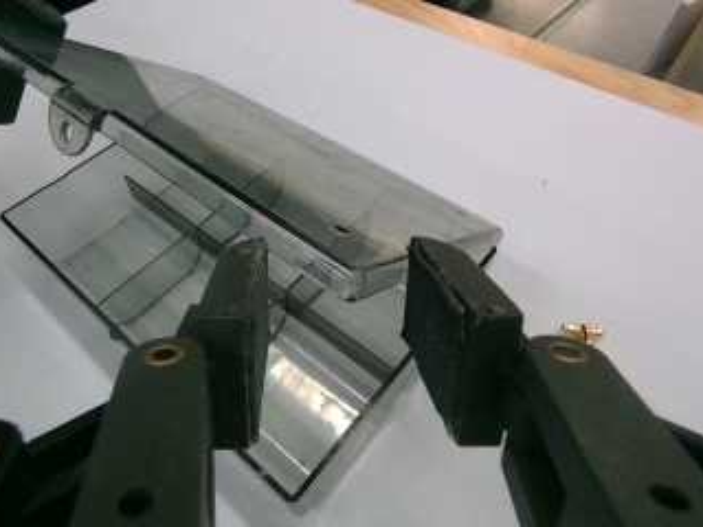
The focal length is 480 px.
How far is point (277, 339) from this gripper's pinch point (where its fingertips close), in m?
0.11

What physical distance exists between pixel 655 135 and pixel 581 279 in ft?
0.44

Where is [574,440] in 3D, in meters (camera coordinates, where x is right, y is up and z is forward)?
(0.025, -0.020, 0.056)

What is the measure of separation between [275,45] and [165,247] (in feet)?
0.71

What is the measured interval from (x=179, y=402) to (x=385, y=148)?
0.26m

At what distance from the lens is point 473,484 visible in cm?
18.1

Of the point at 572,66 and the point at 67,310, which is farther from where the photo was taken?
the point at 572,66

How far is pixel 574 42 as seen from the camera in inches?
63.10

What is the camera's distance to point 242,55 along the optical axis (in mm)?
370

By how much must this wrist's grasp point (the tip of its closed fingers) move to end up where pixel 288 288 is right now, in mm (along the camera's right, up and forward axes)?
(-28, -5, 107)

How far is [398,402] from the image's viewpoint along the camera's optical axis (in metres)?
0.20

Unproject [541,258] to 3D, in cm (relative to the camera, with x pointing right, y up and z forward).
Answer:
(9.4, 0.3, 24.6)

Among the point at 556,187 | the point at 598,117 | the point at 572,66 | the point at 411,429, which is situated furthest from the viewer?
the point at 572,66

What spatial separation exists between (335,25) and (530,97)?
17.3 cm

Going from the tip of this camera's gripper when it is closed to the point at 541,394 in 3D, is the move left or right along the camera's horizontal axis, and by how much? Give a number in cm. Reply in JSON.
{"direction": "right", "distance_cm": 2.6}

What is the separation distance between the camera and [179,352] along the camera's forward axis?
66 millimetres

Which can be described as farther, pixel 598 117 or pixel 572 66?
pixel 572 66

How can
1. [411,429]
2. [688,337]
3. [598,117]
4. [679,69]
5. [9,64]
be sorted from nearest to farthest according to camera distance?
[9,64], [411,429], [688,337], [598,117], [679,69]

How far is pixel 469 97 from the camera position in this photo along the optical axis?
13.00 inches

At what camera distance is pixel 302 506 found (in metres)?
0.16

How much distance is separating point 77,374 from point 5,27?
0.482 feet

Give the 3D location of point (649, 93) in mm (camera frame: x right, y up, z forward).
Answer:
(221, 127, 374)

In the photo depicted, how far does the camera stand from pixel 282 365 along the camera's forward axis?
0.21m

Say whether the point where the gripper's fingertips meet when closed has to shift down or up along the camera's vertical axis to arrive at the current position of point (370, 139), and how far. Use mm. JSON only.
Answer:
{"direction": "up", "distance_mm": 84}

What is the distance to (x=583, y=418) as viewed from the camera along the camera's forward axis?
59 mm

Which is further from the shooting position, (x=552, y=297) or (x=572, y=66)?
(x=572, y=66)

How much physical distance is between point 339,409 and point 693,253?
192 mm
